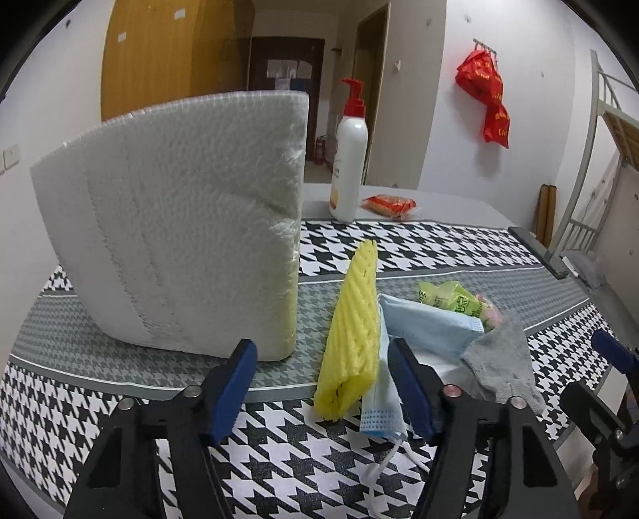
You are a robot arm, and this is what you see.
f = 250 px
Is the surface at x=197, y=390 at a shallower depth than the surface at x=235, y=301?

Yes

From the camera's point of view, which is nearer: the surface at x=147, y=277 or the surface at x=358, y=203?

surface at x=147, y=277

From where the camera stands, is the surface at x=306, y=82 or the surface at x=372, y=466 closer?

surface at x=372, y=466

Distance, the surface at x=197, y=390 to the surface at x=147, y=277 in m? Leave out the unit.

0.075

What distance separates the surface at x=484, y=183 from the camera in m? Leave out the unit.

1.316

